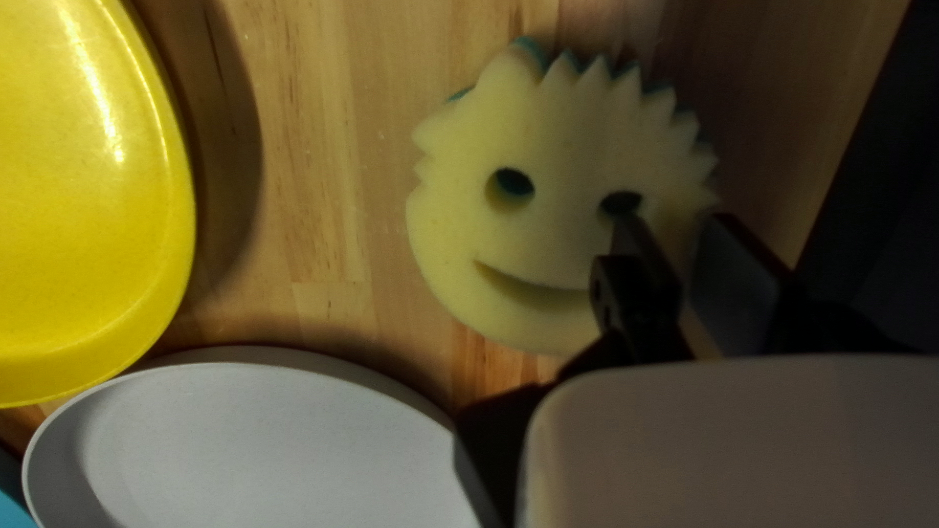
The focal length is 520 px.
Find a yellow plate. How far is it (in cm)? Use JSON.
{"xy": [96, 184], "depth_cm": 19.7}
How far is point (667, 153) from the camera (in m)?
0.147
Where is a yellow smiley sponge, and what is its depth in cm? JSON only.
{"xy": [552, 138], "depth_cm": 14.6}
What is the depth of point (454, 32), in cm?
17.4
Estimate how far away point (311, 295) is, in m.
0.234
